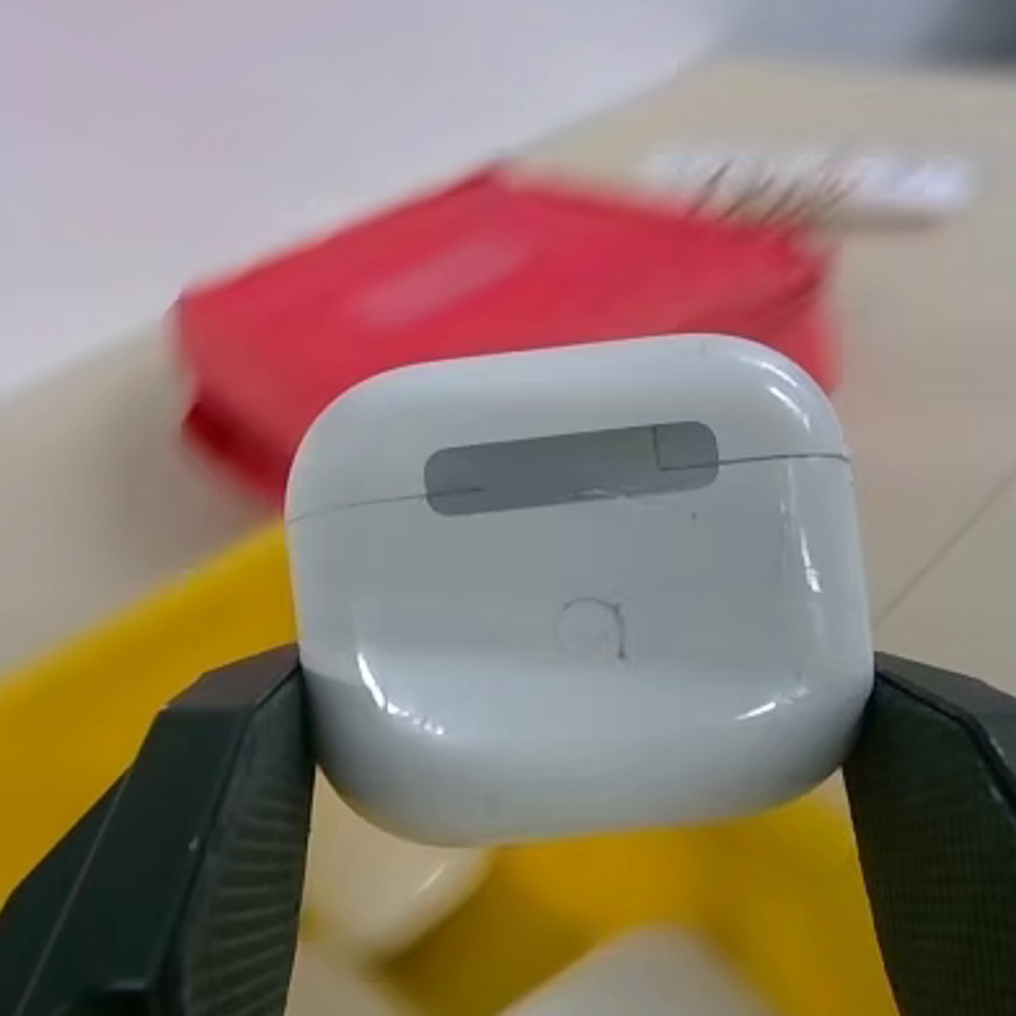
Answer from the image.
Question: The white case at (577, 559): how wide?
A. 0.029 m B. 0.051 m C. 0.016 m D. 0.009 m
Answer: B

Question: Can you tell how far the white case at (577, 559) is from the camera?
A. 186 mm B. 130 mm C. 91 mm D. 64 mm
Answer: C

